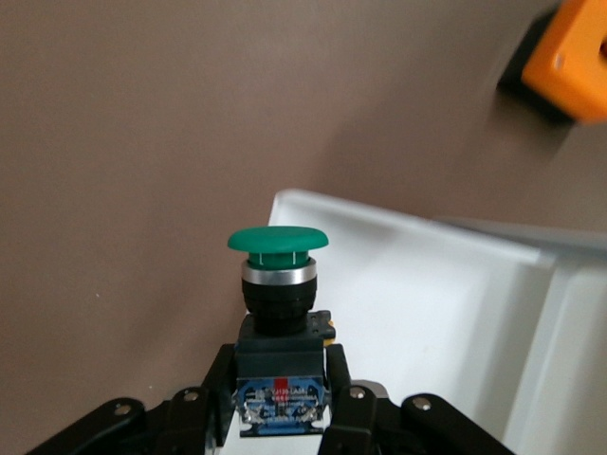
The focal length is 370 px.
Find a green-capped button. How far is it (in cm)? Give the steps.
Pixel: (275, 246)
Edge pixels: (230, 247), (319, 247)
Size in pixels = 319 - 230 = 89 px
True size: about 3.3 cm
Distance = focal length * true size / size in pixels = 370 * 3.3 / 89 = 13.7 cm
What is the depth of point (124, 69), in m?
0.287
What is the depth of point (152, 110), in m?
0.294
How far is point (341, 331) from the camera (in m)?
0.322
